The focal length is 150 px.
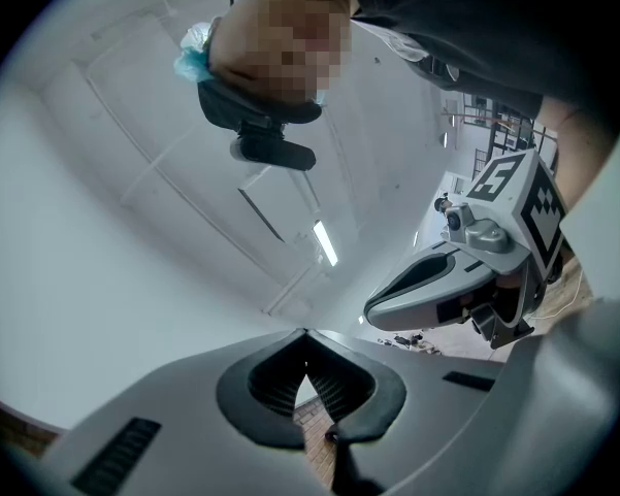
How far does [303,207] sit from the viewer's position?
1996 millimetres

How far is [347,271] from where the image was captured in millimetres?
3994

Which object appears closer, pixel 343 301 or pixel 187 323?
pixel 187 323

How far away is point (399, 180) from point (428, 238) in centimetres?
274.1

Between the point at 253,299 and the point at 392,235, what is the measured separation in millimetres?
3875

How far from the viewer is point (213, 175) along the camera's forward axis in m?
1.480

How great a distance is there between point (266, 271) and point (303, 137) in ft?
6.949

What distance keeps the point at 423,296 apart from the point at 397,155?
474.1cm

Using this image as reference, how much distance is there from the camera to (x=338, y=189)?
278.8 centimetres

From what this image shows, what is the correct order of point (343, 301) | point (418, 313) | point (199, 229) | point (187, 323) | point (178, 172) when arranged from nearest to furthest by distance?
point (418, 313), point (187, 323), point (178, 172), point (199, 229), point (343, 301)

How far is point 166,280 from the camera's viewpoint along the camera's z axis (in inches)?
35.29

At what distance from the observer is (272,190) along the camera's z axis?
1.608m

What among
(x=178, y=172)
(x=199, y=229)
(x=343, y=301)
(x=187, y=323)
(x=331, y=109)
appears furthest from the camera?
(x=343, y=301)

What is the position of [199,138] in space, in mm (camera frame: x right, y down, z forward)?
(-1138, -1158, 1226)

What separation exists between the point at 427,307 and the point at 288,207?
185.1cm

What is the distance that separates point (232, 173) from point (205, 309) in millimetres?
1482

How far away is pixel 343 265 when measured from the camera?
3.901 m

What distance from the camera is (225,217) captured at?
1.740m

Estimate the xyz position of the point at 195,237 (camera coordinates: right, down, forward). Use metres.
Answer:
(-1.318, -0.128, 1.549)

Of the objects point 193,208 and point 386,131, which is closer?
point 193,208

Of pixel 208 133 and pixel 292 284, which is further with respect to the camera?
pixel 292 284

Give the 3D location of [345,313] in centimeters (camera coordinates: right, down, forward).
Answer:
(85.9, 160.0, 355.8)

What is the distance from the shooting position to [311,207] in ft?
6.905
